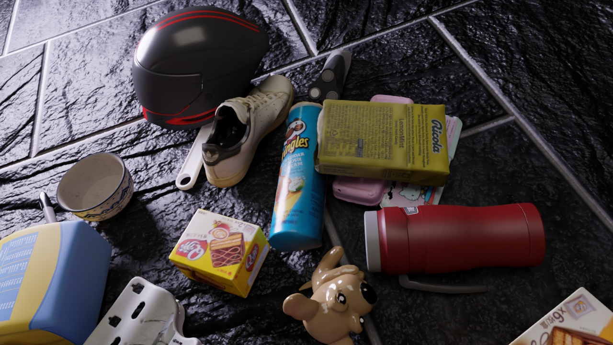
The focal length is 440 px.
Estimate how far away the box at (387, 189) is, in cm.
65.6
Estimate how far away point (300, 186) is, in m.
0.604
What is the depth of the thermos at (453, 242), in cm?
53.9
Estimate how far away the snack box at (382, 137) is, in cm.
61.8
